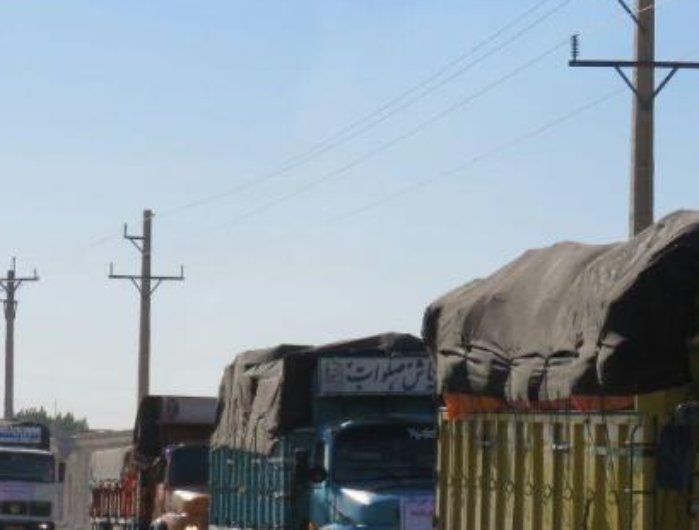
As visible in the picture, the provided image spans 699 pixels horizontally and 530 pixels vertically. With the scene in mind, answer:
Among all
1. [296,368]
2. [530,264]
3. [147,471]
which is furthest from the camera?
[147,471]

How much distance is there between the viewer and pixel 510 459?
1598cm

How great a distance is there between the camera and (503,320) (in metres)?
16.6

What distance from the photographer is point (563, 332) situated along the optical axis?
14.8m

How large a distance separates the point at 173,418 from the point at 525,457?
1967cm

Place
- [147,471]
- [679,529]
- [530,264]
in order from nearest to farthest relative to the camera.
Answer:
1. [679,529]
2. [530,264]
3. [147,471]

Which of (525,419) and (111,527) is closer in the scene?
(525,419)

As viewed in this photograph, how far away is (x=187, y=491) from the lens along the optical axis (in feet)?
105

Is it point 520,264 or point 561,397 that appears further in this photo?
point 520,264

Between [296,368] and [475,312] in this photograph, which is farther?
[296,368]

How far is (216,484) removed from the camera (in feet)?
93.8

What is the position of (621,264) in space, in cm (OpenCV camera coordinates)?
(170, -1, 1426)

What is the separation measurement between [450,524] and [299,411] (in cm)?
704

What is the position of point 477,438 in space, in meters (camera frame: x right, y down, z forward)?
(0.95, 1.29, 16.88)

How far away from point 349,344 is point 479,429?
7.87 meters

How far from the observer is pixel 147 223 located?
244 ft

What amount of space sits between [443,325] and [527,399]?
2.61 m

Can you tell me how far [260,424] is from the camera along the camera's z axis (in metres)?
25.5

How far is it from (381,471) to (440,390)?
5194 millimetres

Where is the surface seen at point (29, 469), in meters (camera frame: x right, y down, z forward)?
(-7.77, 4.98, 55.89)

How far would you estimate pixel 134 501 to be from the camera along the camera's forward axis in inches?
1361

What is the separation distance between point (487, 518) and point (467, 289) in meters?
2.24

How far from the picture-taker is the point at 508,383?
16.0 meters
